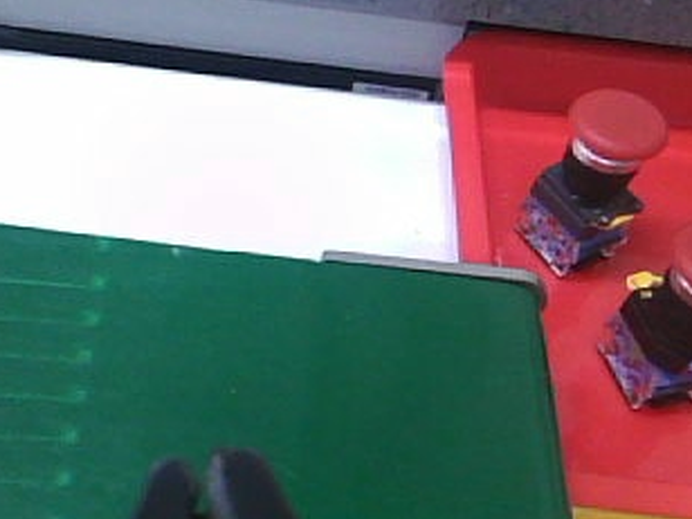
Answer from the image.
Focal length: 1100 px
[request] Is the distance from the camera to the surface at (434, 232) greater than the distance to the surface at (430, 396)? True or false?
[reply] true
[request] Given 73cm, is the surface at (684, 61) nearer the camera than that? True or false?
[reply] true
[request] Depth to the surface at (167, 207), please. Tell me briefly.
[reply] About 49cm from the camera.
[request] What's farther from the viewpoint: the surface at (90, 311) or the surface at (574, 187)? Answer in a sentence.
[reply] The surface at (574, 187) is further.
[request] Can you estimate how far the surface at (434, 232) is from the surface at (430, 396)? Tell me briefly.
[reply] About 16cm apart.
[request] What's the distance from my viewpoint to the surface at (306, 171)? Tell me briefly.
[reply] Roughly 52cm from the viewpoint.
